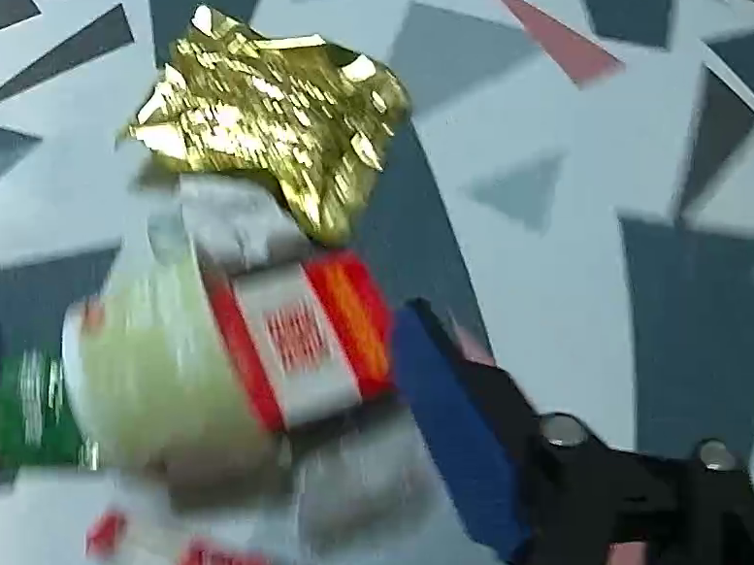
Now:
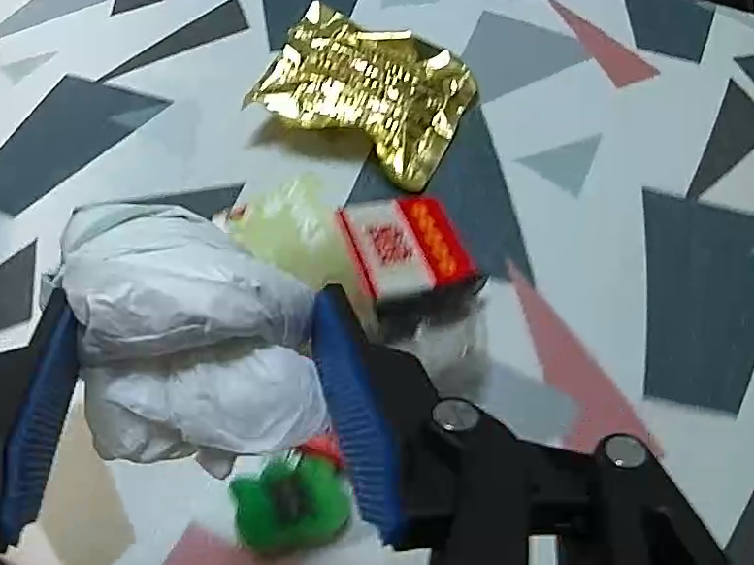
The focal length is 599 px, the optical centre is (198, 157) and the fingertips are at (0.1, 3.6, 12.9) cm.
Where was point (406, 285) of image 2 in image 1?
[321, 395]
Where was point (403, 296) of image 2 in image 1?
[317, 413]
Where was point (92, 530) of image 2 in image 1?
out of view
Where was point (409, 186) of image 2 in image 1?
[327, 239]
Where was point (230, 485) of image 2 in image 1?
out of view
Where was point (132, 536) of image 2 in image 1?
out of view
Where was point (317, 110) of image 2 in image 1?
[207, 144]
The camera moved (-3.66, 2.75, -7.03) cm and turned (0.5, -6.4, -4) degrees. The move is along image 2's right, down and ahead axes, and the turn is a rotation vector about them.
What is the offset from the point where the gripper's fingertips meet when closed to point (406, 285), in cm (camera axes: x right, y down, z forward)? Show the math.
In image 1: (321, 395)
Lens distortion: large, but it mostly cancels out here
Without the rotation = (321, 395) rotated by (-0.5, 6.4, 4) degrees = (375, 419)
Shift in y = 419 - 285 = 134 px
Pixels from centre = 419 - 157 = 262 px
Depth = (focal length * move down - pixels from centre * move ahead) / shift = (599 * 2.75 - 262 * (-7.03)) / 134 = (1647.25 - (-1841.86)) / 134 = 3489.11 / 134 = 26.0 cm
Right of the camera ~ 9.6 cm
Down from the camera ~ 5.9 cm
From the fingertips = (right, down, depth) - fingertips = (9.6, 5.9, 26.0) - (0.1, 3.6, 12.9) = (9.5, 2.3, 13.1) cm
Between the fingers? no
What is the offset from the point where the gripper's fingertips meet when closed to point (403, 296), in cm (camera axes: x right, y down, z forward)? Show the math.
In image 1: (317, 413)
Lens distortion: large, but it mostly cancels out here
Without the rotation = (317, 413) rotated by (-0.5, 6.4, 4) degrees = (370, 437)
Shift in y = 437 - 296 = 141 px
Pixels from centre = 437 - 157 = 280 px
Depth = (focal length * move down - pixels from centre * move ahead) / shift = (599 * 2.75 - 280 * (-7.03)) / 141 = (1647.25 - (-1968.4)) / 141 = 3615.65 / 141 = 25.6 cm
Right of the camera ~ 9.4 cm
Down from the camera ~ 6.4 cm
From the fingertips = (right, down, depth) - fingertips = (9.4, 6.4, 25.6) - (0.1, 3.6, 12.9) = (9.3, 2.8, 12.7) cm
Between the fingers? no
